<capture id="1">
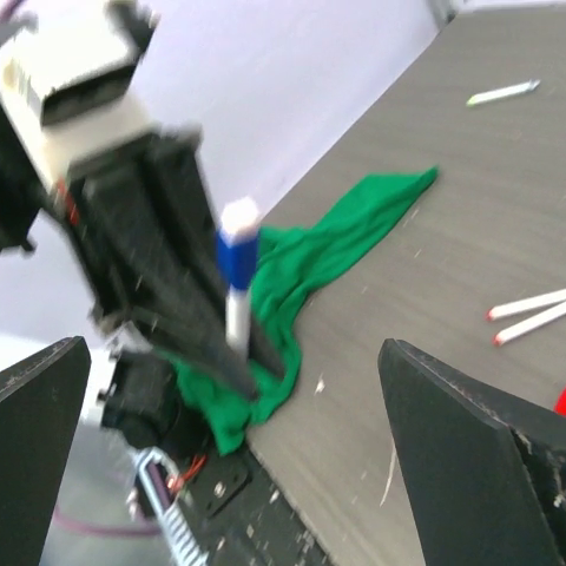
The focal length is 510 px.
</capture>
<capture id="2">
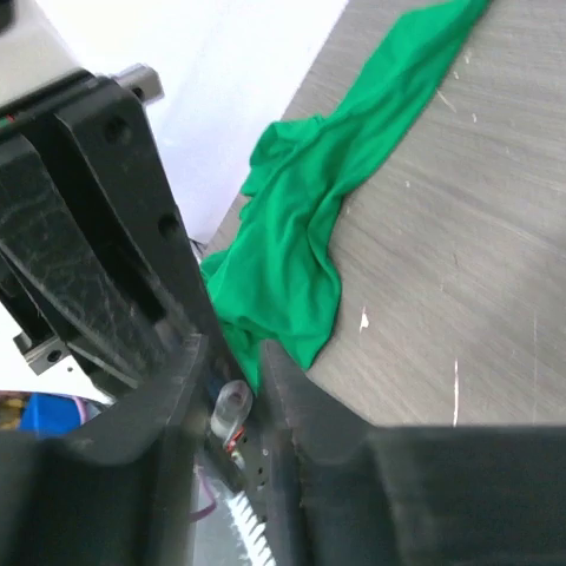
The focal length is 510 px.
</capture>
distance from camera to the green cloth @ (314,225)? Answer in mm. Looks like 503mm.
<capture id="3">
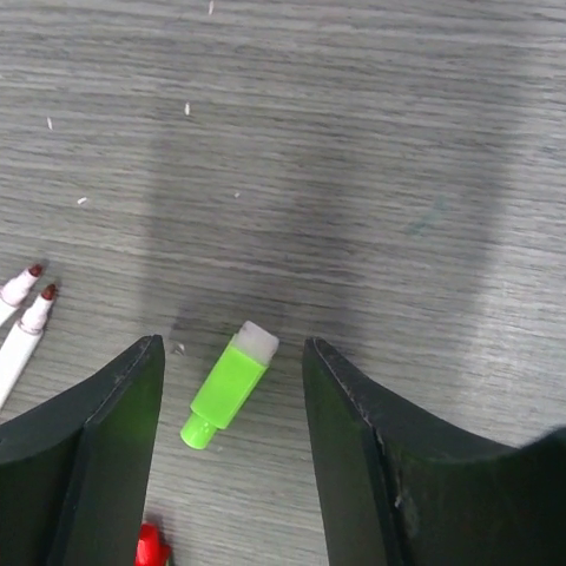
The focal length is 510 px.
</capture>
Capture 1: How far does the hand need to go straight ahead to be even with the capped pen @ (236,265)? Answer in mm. Approximately 45mm.
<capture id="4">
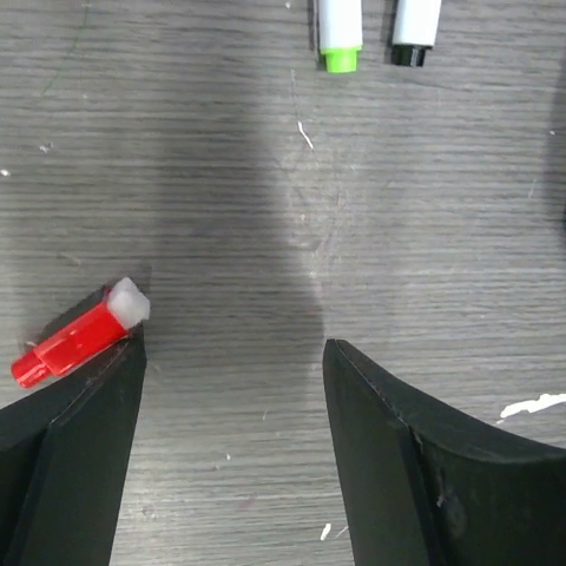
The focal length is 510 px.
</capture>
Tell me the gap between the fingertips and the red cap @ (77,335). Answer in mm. Around 43mm, I'd say.
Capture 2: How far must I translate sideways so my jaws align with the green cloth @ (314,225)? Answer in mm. Close to 77mm to the right.
